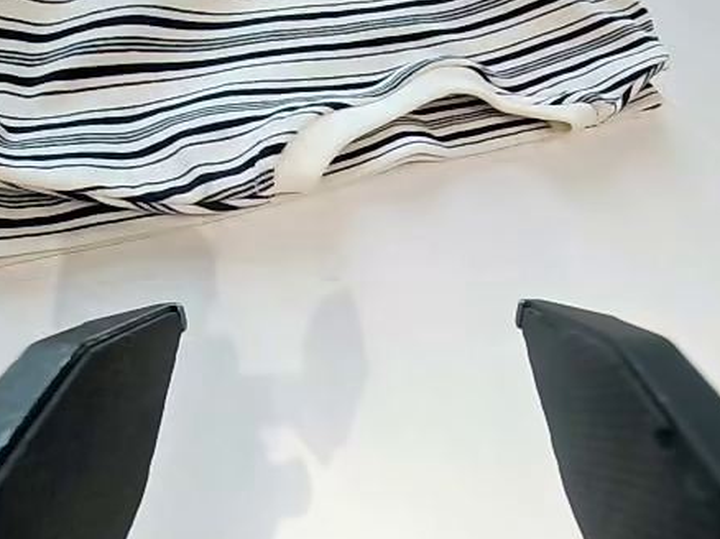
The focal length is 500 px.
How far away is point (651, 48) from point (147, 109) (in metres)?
0.26

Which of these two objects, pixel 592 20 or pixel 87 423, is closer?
pixel 87 423

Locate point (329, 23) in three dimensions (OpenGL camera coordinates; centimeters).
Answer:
(-1.4, 11.1, -23.0)

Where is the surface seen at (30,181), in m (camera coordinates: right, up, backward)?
(-0.108, 0.029, -0.165)

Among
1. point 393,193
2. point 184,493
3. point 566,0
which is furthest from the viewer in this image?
point 566,0

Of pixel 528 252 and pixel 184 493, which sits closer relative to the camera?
pixel 184 493

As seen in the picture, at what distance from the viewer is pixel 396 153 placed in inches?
8.35

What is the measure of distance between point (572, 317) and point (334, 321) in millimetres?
111

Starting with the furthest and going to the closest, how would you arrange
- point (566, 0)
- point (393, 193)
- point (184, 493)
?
1. point (566, 0)
2. point (393, 193)
3. point (184, 493)

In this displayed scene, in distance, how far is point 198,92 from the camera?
0.20 metres

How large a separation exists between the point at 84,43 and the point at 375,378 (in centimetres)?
16.7

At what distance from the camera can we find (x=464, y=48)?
24.4 centimetres

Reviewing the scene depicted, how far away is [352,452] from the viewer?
16.6 cm

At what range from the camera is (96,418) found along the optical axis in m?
0.07

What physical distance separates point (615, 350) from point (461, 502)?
12.2cm

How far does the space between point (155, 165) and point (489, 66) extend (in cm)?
16.2

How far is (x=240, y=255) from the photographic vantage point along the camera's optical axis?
185 mm

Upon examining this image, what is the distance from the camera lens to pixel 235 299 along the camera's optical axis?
0.18m

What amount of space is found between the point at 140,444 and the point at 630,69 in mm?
285

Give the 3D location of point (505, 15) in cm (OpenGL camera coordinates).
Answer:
(7.4, 12.9, -25.9)

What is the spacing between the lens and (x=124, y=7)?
0.20 metres

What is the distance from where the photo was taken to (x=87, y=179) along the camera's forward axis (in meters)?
0.17
